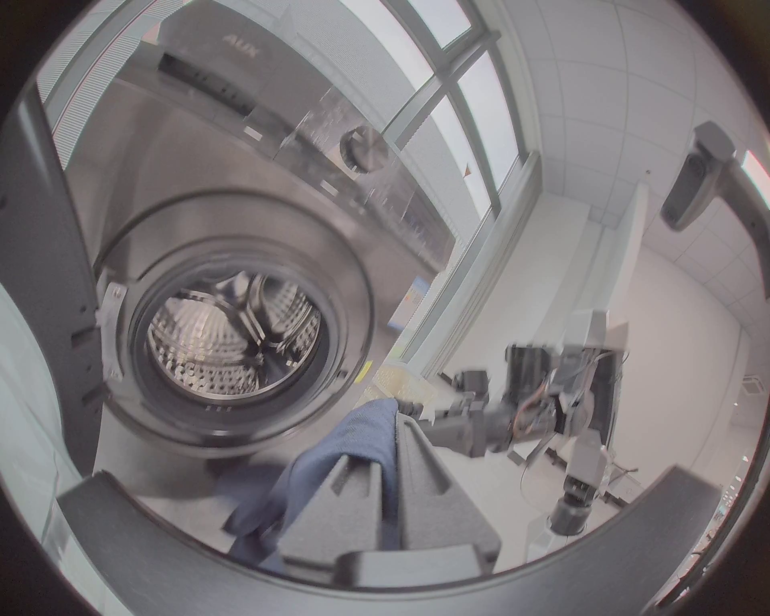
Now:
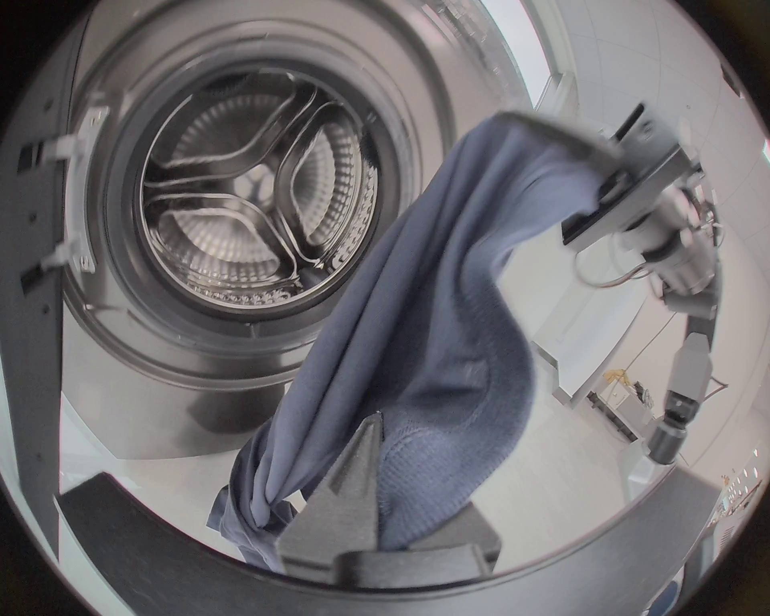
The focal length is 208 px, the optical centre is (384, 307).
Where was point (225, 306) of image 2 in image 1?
[207, 397]
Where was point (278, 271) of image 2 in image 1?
[245, 351]
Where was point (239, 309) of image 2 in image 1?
[217, 399]
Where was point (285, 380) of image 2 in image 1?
[254, 451]
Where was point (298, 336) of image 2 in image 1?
[263, 423]
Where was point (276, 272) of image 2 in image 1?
[244, 352]
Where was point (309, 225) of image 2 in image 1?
[273, 315]
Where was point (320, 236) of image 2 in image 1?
[281, 325]
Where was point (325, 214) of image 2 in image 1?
[286, 311]
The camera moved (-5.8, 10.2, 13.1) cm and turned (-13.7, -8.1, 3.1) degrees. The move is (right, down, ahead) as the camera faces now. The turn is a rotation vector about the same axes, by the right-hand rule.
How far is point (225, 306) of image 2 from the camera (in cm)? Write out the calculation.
Match in image 1: (207, 397)
Lens distortion: too large to triangulate
Depth ≈ 24.7 cm
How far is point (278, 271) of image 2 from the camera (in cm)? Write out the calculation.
Match in image 1: (245, 351)
Lens distortion: too large to triangulate
Depth ≈ 49.2 cm
